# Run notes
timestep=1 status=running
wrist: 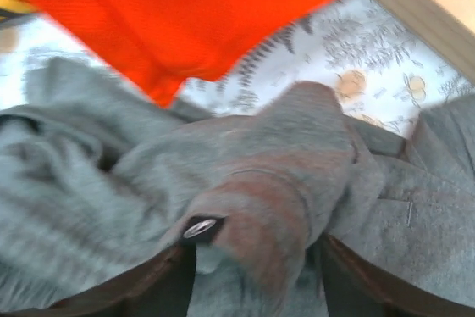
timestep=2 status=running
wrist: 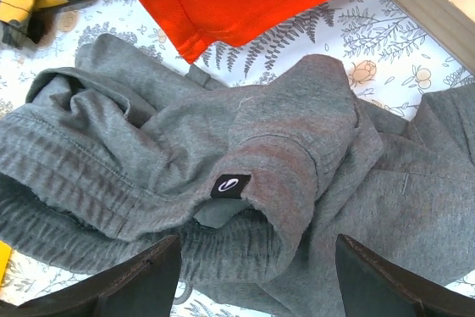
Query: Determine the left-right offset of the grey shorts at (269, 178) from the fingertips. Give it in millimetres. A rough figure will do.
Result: right by 5 millimetres
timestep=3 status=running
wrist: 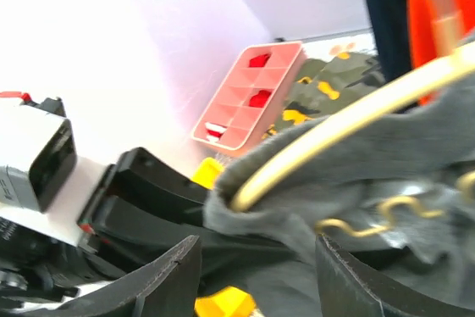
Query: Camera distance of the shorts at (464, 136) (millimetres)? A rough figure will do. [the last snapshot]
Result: 173 millimetres
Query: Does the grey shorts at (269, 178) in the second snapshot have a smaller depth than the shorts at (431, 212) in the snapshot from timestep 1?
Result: yes
